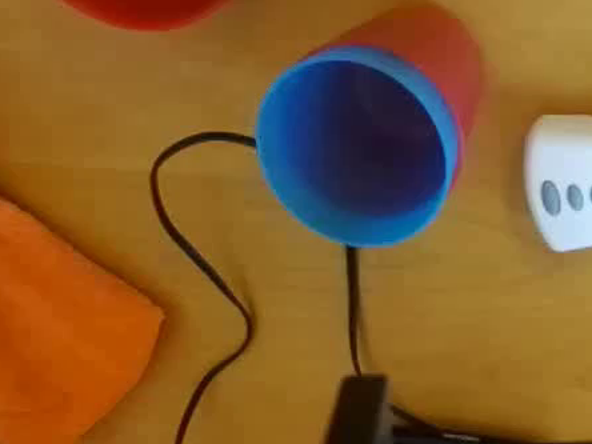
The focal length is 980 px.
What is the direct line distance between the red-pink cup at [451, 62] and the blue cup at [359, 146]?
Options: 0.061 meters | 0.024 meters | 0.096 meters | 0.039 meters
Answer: 0.061 meters
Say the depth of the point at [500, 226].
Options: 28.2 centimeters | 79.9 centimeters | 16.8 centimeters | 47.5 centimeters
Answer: 47.5 centimeters
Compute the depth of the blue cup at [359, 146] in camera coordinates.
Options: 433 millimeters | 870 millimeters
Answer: 433 millimeters
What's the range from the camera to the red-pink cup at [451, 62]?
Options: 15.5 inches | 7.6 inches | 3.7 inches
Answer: 15.5 inches
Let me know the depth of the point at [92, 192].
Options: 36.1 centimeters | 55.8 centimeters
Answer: 55.8 centimeters
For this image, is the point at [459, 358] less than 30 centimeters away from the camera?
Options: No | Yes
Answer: No
